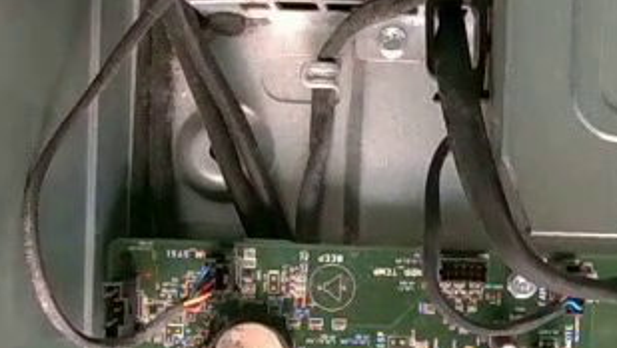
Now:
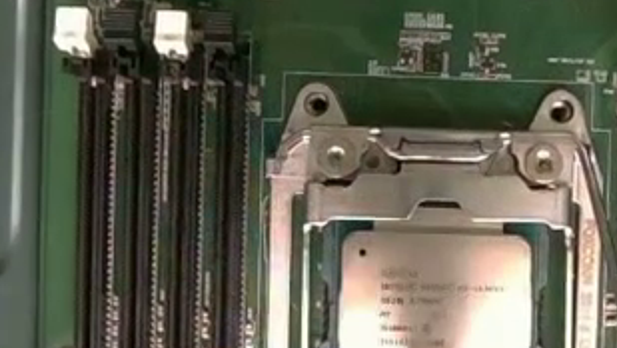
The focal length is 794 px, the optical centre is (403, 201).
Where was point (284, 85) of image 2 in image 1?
out of view
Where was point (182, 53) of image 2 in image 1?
out of view
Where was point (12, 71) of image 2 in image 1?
out of view
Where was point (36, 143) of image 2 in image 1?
out of view
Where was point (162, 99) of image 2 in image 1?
out of view
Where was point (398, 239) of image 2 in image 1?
out of view
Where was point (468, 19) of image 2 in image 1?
out of view
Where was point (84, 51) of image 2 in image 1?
out of view
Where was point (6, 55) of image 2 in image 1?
out of view
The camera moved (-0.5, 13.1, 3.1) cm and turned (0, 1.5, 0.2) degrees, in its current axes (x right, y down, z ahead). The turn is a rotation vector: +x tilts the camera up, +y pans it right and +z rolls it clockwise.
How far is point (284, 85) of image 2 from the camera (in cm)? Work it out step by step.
In image 1: out of view, so can't triangulate
Depth ≈ 18.3 cm
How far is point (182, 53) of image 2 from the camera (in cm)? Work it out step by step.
In image 1: out of view, so can't triangulate
Depth ≈ 16.5 cm
